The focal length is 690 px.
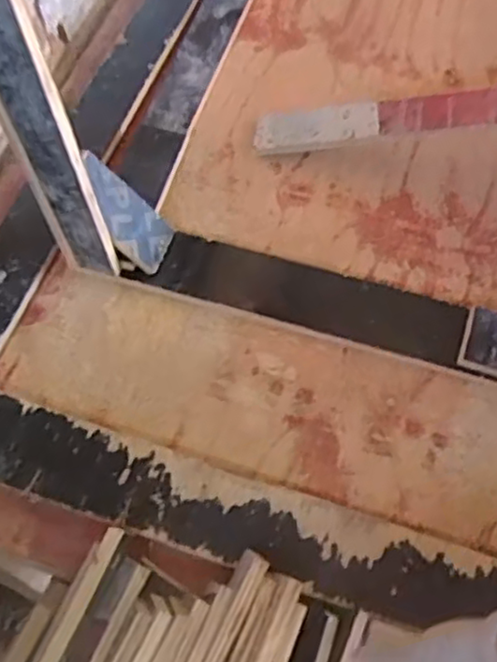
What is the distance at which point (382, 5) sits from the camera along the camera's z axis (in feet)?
3.288

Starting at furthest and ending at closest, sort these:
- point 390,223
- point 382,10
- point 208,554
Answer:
point 382,10
point 390,223
point 208,554

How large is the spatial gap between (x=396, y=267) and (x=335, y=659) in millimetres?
420

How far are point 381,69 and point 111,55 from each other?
36.6 centimetres

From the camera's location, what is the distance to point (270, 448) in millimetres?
694

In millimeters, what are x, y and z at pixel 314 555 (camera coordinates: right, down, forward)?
(61, 207, 636)

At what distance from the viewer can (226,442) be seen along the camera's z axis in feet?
2.281

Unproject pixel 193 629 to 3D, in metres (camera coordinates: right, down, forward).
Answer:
(-0.045, 0.248, 0.576)

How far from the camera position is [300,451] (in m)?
0.693

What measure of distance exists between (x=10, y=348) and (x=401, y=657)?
492 mm

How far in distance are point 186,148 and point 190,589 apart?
52.4cm

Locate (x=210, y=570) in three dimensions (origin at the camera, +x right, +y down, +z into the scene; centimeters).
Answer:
(-3.4, 21.9, 63.3)

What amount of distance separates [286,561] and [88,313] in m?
0.345

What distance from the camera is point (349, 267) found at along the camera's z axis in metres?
0.789

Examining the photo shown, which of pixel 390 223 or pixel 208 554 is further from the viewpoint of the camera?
pixel 390 223

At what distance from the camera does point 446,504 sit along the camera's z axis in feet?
2.186

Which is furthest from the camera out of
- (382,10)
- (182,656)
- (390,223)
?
(382,10)

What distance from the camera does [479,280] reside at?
77.8cm

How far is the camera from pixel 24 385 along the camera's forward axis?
0.721 metres

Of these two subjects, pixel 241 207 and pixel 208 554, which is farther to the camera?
pixel 241 207

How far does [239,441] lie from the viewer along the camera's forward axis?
2.286ft

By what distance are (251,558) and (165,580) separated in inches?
3.14

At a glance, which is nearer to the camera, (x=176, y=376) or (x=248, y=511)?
(x=248, y=511)
